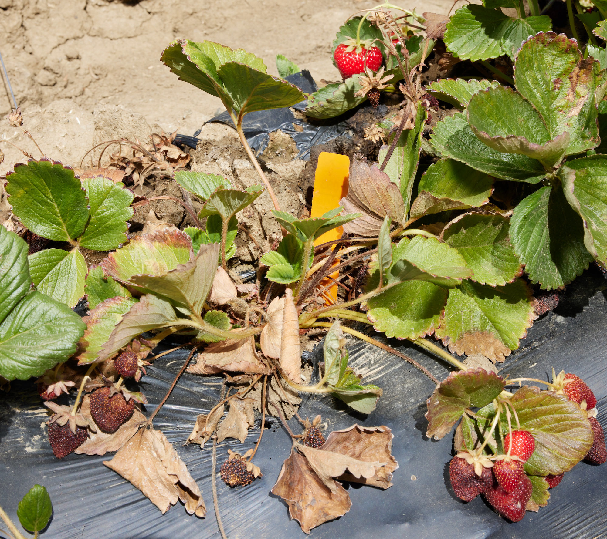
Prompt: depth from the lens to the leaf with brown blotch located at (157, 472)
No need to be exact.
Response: Around 14 in.

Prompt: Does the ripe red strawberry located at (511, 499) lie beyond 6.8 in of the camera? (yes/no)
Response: yes

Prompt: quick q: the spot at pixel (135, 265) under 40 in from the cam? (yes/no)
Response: yes

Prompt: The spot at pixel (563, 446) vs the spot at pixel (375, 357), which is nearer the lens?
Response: Going with the spot at pixel (563, 446).

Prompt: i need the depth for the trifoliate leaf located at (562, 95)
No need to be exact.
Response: About 15 in from the camera.

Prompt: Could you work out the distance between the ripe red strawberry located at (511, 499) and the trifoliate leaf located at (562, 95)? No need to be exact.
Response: ~9 in

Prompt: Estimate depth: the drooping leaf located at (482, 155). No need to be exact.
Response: The drooping leaf located at (482, 155) sits about 15 in away.

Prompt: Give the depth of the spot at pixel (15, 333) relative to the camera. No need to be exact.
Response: Maybe 13 in.

